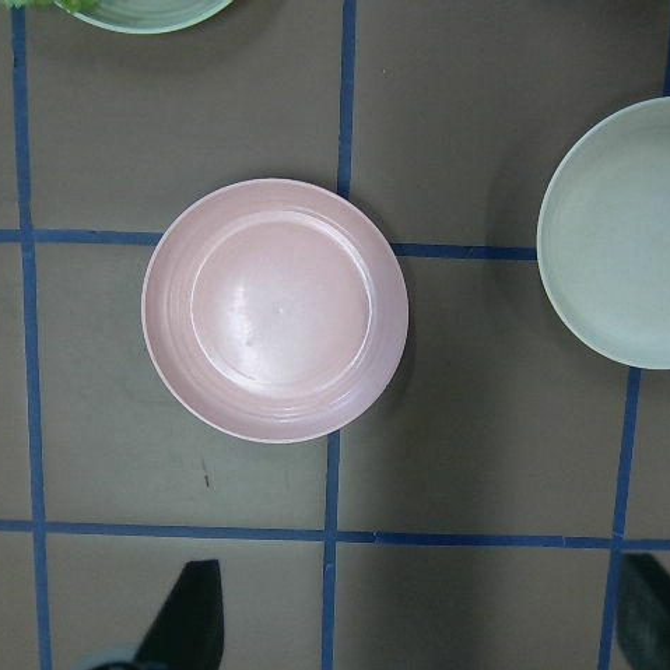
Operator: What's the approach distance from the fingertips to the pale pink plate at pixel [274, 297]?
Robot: 0.356 metres
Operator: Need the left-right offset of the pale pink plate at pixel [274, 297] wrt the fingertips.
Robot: left: 0.086 metres
